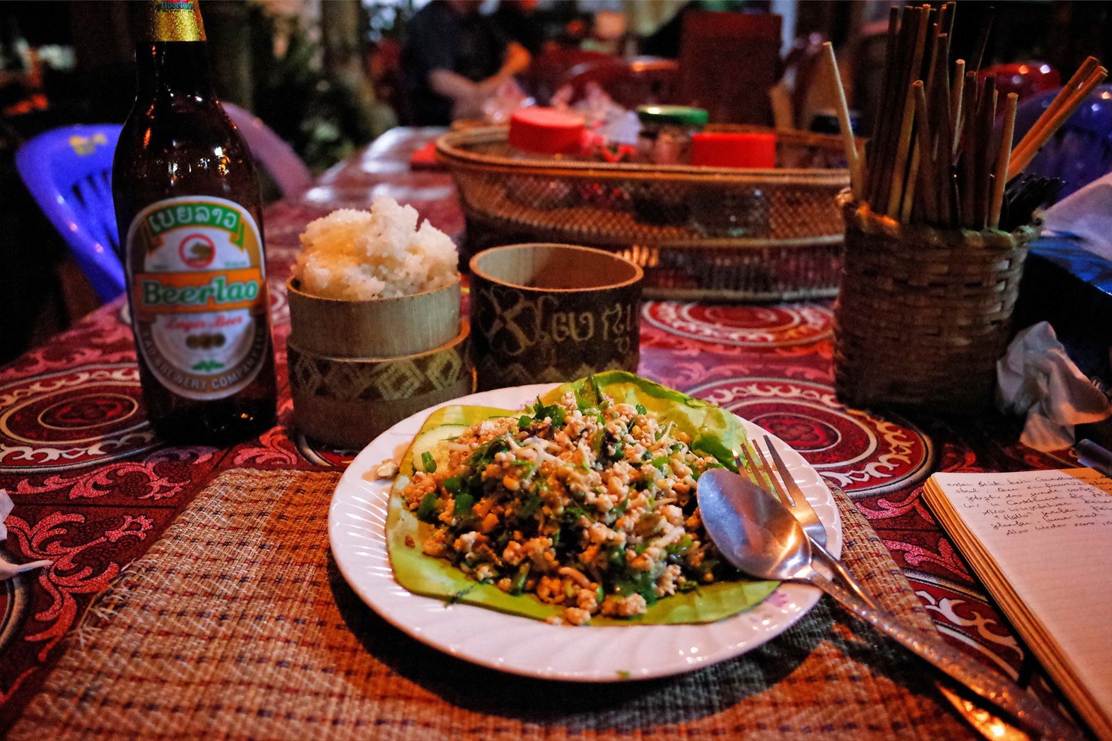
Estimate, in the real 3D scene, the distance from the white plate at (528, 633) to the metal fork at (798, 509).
13.4cm

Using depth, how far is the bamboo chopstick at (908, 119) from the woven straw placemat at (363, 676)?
39.0cm

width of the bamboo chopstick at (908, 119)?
0.6cm

